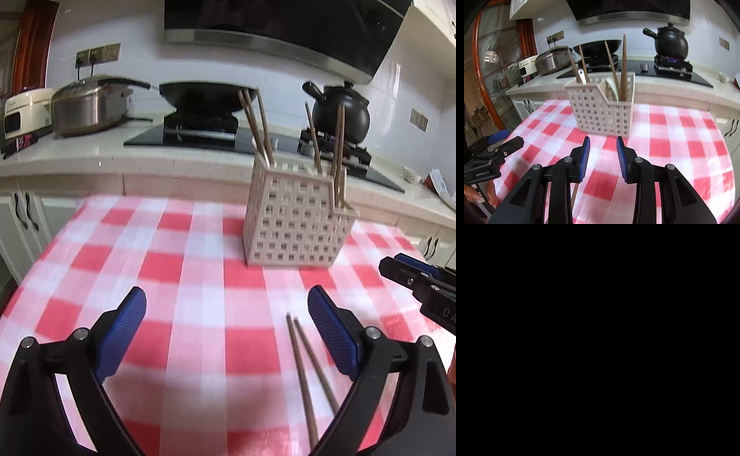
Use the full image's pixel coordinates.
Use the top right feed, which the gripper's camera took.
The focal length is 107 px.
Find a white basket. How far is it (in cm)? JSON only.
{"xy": [600, 114], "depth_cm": 23.7}
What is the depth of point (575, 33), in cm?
78.6
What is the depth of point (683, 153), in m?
0.19
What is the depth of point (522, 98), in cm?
68.1
